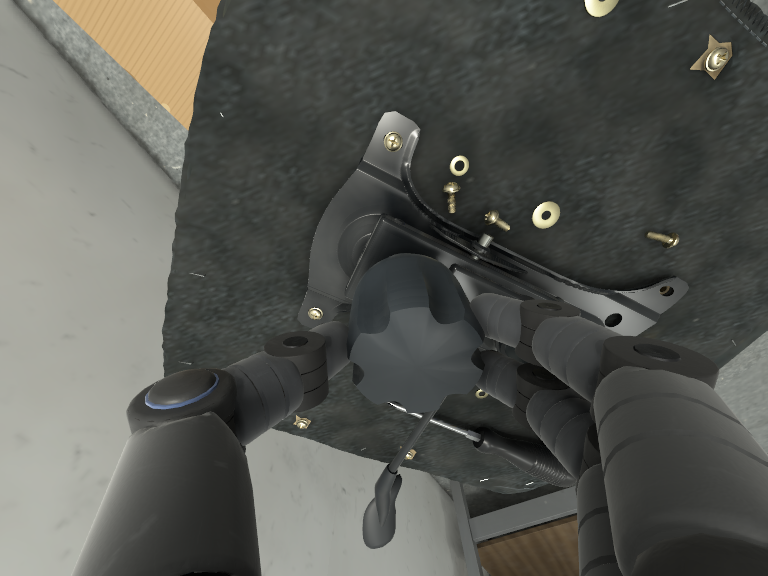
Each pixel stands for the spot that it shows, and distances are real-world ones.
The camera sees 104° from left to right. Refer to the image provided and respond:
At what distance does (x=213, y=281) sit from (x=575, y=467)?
255 mm

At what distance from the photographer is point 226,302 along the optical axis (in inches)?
10.12

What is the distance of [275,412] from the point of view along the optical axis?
10.2 cm

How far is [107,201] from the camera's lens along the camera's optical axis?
1.907 feet

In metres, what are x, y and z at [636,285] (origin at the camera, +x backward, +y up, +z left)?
(-0.265, 0.002, -0.221)

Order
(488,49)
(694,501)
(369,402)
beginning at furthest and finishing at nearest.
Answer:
(369,402) > (488,49) > (694,501)

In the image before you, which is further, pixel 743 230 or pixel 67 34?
pixel 67 34

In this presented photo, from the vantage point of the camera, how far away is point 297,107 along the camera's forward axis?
19.5 cm

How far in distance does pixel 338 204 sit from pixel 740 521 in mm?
220

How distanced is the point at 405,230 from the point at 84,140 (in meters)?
0.769

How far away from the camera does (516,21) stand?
182mm

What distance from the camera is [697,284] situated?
265 millimetres

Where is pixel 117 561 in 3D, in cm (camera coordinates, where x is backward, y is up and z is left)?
(-4.5, -4.1, 4.0)

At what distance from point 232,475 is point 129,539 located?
19 mm

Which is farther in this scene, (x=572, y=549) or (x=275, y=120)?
(x=572, y=549)

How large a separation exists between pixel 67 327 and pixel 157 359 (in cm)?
12.8

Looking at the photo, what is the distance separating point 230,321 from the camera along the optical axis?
10.52 inches

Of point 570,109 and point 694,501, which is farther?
point 570,109

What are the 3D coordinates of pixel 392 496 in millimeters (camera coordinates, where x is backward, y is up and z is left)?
(-312, -215, -9)

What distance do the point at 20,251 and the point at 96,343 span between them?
0.522 feet

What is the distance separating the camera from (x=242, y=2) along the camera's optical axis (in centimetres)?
16.4

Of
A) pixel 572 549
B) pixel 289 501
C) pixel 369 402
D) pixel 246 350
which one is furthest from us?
pixel 572 549

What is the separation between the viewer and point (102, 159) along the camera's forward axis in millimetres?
616
